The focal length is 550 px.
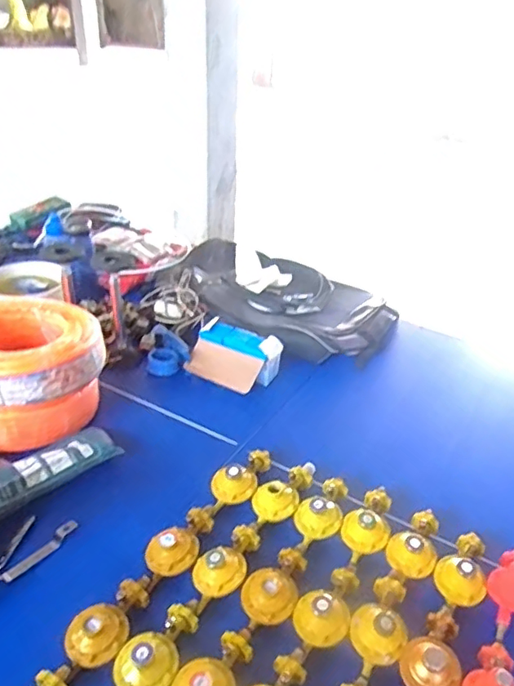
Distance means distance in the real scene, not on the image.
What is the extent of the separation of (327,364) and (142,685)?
87.2 cm

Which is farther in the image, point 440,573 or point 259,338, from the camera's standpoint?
point 259,338

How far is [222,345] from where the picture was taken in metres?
1.367

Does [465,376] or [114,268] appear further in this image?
[465,376]

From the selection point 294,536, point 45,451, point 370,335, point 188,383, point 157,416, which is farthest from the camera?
point 370,335

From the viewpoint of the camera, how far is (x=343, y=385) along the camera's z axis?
1365mm

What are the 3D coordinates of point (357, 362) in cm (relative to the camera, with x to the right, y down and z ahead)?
(26.3, 5.0, 143.2)

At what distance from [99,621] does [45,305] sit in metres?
0.701

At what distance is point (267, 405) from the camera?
130.9 centimetres

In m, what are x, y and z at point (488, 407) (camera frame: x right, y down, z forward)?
(0.582, 0.161, 1.357)

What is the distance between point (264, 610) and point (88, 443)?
0.487m

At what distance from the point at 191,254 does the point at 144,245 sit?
0.559 ft

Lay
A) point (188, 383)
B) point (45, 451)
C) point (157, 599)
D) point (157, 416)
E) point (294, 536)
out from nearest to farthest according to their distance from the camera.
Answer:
point (157, 599) → point (294, 536) → point (45, 451) → point (157, 416) → point (188, 383)

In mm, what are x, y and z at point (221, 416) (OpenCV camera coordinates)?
(-82, 172, 1286)

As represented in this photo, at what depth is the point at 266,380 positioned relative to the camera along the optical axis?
52.70 inches

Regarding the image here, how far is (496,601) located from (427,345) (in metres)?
0.859

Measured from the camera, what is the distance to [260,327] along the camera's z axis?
1488mm

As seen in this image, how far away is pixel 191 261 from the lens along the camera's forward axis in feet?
5.802

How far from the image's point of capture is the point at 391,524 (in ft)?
3.246

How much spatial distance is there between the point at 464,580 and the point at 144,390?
834 millimetres

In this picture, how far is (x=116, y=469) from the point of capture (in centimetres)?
106.8

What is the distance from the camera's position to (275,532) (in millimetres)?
978

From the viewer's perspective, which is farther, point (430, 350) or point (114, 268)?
point (430, 350)
